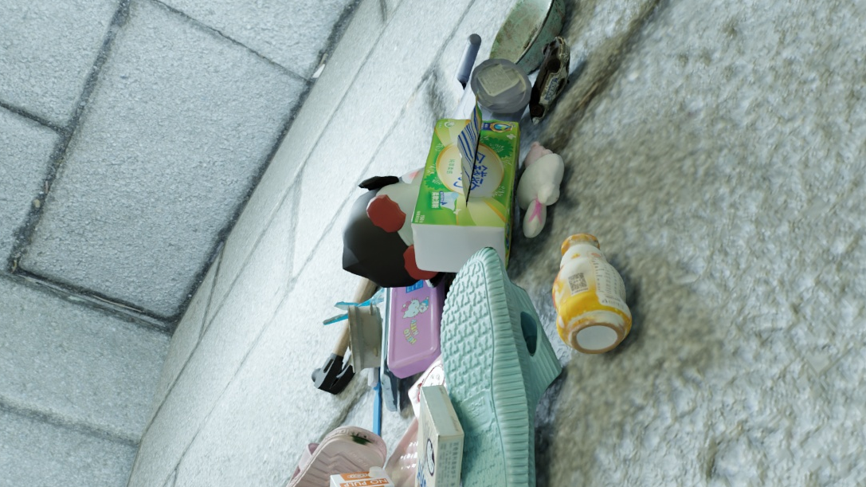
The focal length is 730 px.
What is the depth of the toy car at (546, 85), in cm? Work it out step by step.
Edge pixels: (564, 39), (535, 123)
True span ≈ 11.2 cm
Apparent span = √((564 - 535)² + (123 - 39)²) = 89 px
Distance from the camera = focal length · true span / apparent span = 730 · 11.2 / 89 = 91.9 cm
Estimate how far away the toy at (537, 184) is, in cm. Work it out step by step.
Edge pixels: (549, 149), (526, 237)
True span ≈ 10.1 cm
Apparent span = √((549 - 526)² + (237 - 149)²) = 91 px
Distance from the camera = focal length · true span / apparent span = 730 · 10.1 / 91 = 81.0 cm
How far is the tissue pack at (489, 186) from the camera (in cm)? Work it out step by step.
Edge pixels: (466, 121), (450, 272)
True span ≈ 17.2 cm
Apparent span = √((466 - 450)² + (272 - 121)²) = 152 px
Distance from the camera = focal length · true span / apparent span = 730 · 17.2 / 152 = 82.6 cm
